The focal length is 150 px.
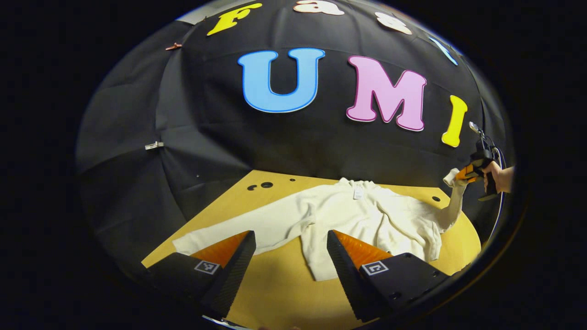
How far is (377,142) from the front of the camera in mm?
541

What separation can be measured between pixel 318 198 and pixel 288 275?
13.55 inches

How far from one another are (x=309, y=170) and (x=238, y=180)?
390 millimetres

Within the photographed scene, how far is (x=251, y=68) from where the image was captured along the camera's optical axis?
0.456 m

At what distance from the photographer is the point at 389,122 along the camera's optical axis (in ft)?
1.594

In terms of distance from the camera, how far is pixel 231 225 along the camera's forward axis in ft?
1.256

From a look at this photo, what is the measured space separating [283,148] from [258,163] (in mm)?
170

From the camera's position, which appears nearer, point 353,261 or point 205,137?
point 353,261

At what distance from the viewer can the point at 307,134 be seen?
588 millimetres

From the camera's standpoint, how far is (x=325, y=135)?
1.886ft

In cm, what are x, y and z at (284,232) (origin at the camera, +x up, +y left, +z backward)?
(-20.6, 2.6, -37.2)

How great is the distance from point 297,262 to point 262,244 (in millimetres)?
107

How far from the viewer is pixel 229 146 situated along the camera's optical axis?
0.682 meters

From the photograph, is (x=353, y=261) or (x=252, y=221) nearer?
(x=353, y=261)

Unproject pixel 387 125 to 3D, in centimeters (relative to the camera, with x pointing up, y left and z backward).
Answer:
(19.6, -38.8, -49.6)

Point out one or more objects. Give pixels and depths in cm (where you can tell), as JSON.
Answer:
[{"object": "light wooden desk", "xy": [284, 293]}, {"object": "black cloth wall", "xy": [206, 137], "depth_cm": 65.2}]

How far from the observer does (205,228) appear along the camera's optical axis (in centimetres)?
35.4

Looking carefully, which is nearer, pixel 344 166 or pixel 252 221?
pixel 252 221
